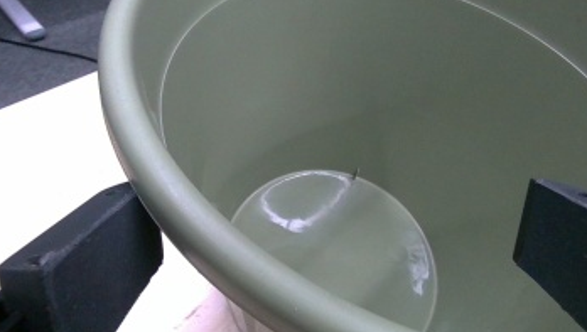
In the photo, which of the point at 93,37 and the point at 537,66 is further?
the point at 93,37

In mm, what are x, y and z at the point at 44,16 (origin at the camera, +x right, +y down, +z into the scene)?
(-1005, -608, 1504)

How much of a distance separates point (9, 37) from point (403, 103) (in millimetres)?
1705

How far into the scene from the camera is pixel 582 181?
16.1cm

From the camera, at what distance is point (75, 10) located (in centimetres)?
154.6

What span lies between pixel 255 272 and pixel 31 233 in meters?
0.278

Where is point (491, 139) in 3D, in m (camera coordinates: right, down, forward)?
(0.105, -0.014, 0.189)

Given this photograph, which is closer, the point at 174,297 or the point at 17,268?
the point at 17,268

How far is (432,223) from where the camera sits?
0.205m

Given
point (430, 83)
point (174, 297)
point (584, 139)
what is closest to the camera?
point (584, 139)

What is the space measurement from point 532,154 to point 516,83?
36mm

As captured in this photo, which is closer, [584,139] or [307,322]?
[307,322]

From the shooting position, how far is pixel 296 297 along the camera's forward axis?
62mm

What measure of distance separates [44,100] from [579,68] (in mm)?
411

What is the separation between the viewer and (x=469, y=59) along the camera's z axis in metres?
0.188

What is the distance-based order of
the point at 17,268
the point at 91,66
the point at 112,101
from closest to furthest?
1. the point at 17,268
2. the point at 112,101
3. the point at 91,66

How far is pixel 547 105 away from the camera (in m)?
0.173

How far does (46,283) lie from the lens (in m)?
0.053

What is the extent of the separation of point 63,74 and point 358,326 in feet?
5.061

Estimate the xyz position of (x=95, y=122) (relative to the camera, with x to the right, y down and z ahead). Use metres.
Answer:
(-0.181, -0.040, 0.340)

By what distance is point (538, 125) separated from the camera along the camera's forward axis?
0.576ft

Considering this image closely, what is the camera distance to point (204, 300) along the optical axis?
25.4 cm

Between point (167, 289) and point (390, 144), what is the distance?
0.180 meters
